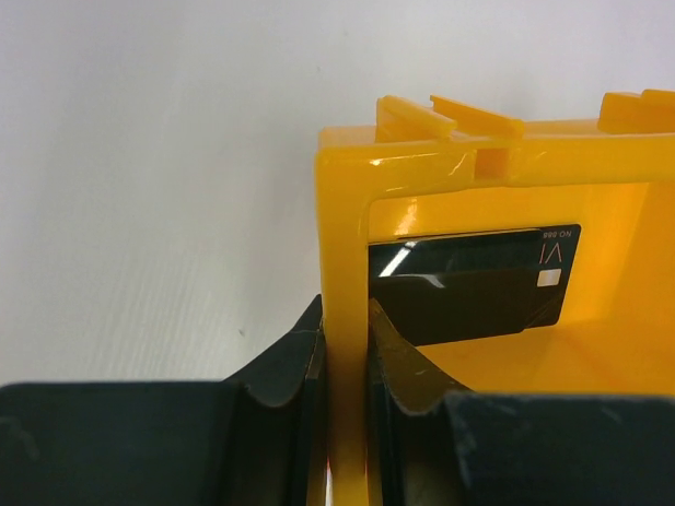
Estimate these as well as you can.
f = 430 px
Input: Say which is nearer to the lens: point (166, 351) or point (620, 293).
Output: point (620, 293)
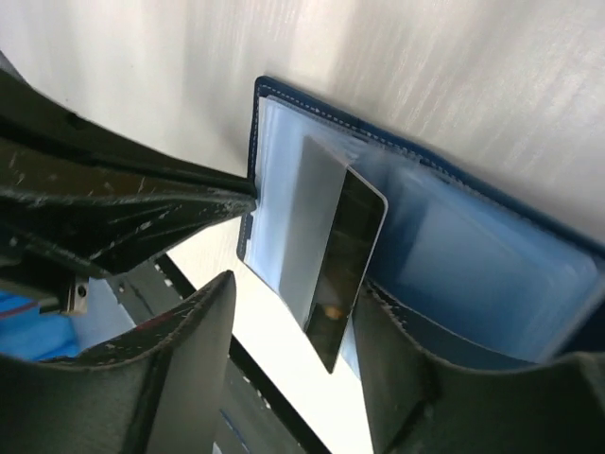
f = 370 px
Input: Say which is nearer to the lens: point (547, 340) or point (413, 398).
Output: point (413, 398)
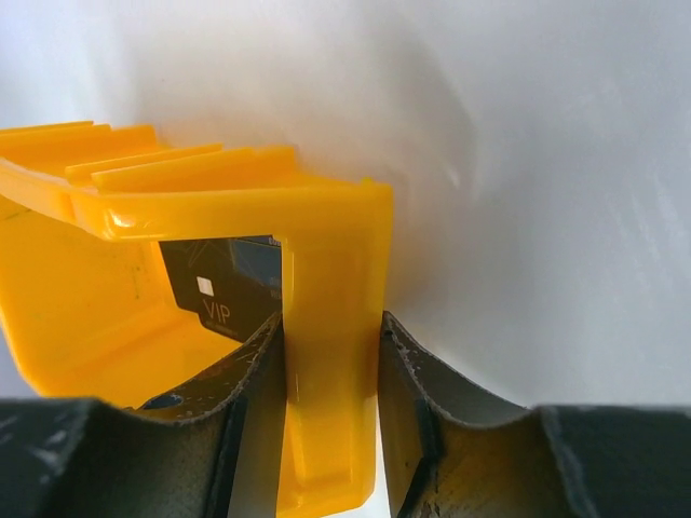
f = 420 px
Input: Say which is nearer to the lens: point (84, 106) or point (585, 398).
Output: point (585, 398)
